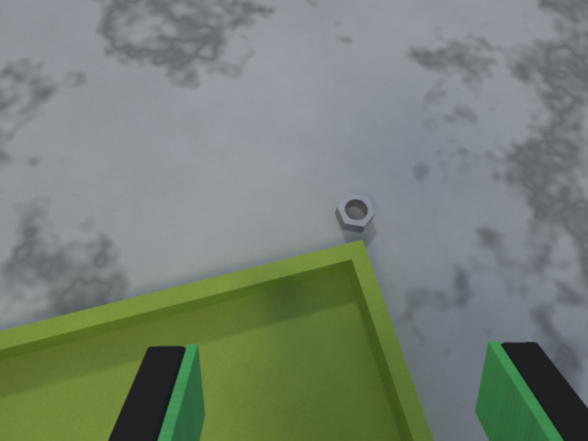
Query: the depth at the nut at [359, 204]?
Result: 18.4 centimetres
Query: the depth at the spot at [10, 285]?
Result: 16.9 centimetres
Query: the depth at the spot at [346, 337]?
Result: 16.4 centimetres
